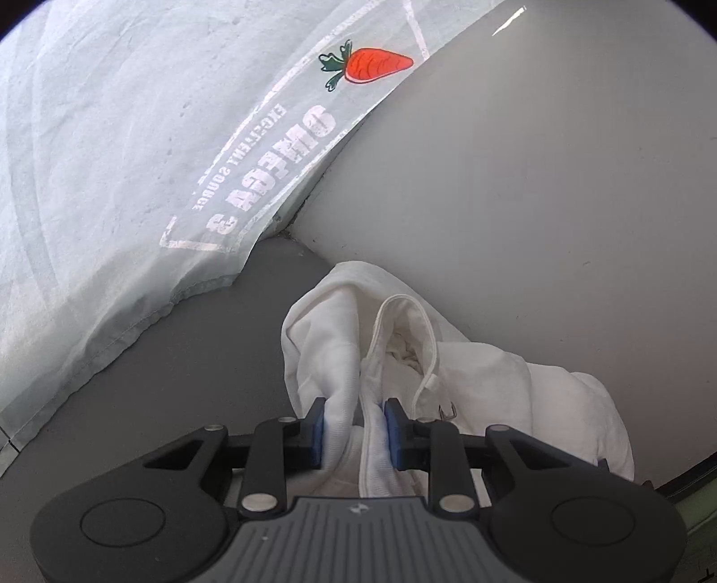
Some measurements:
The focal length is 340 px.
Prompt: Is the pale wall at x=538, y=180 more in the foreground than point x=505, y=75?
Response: no

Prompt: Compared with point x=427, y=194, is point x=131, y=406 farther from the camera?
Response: no

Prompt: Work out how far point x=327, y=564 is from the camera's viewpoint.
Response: 4.3 centimeters

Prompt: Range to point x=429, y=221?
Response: 27.4 centimeters

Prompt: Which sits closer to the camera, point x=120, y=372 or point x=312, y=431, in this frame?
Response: point x=312, y=431

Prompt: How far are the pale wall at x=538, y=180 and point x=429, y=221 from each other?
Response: 10.4 centimeters

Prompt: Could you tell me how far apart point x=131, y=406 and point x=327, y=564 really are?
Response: 17.3 centimeters

